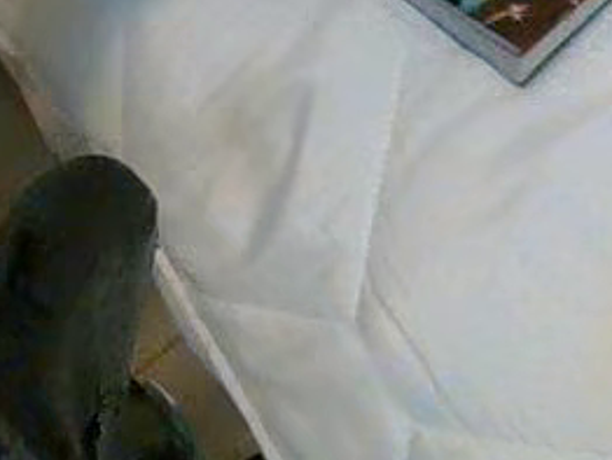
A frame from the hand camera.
Seen from the camera, point (304, 412) lies at a depth of 28.9 centimetres.
Point (241, 94) appears at a camera distance of 31.3 centimetres.
The z-distance from the camera to point (540, 314) is 24.9 centimetres.
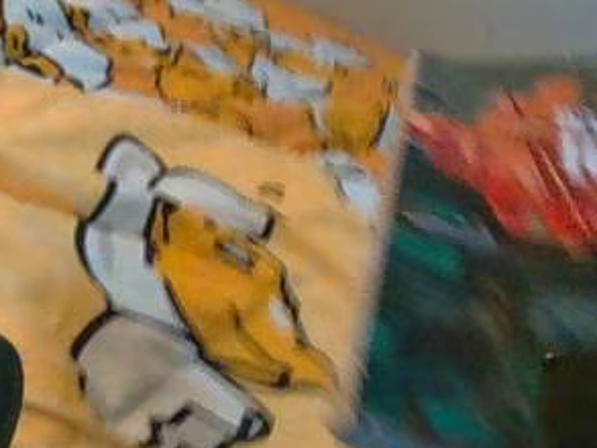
Seen from the camera, point (426, 359) lies at a depth of 22.7 centimetres.
Point (282, 194) appears at a camera distance of 63.6 centimetres.
The z-distance from the camera to point (92, 135) is 58.0 centimetres.
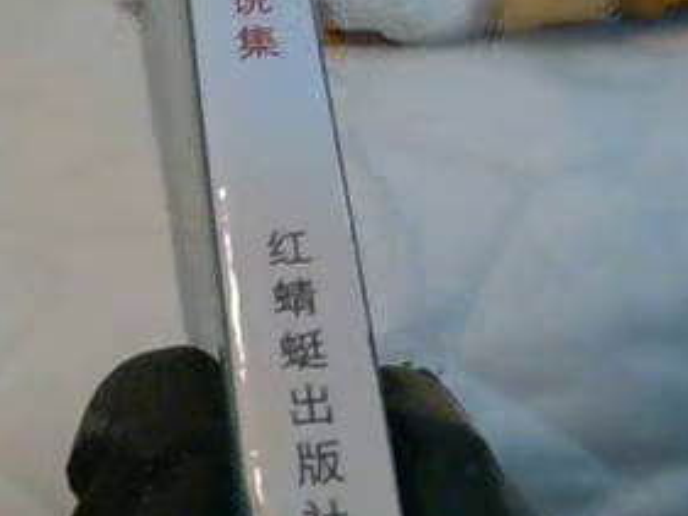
Seen from the camera, the book at (250, 160) lies at a depth of 7.5 centimetres.
Point (104, 397) appears at a camera distance of 8.3 centimetres.
The z-distance from the camera to point (410, 155) is 42.4 centimetres.
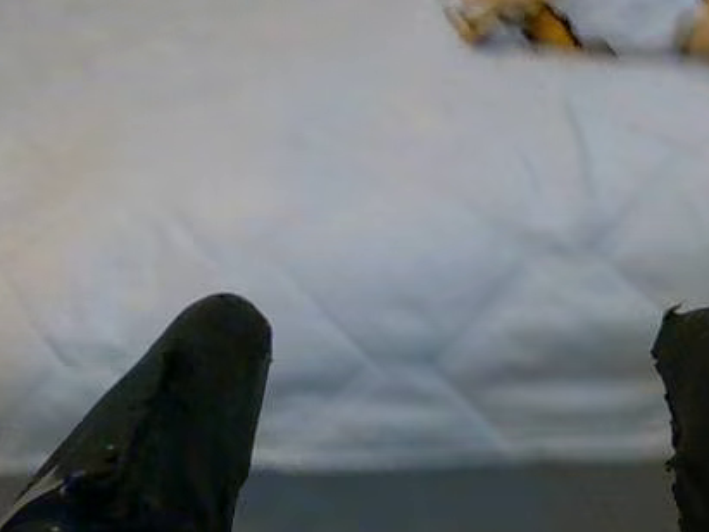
Seen from the camera, the white mattress at (378, 216) lies at a depth of 41.2 centimetres.
Point (459, 38) appears at a camera distance of 53.7 centimetres.
The z-distance from the camera to point (195, 175) is 48.5 centimetres.
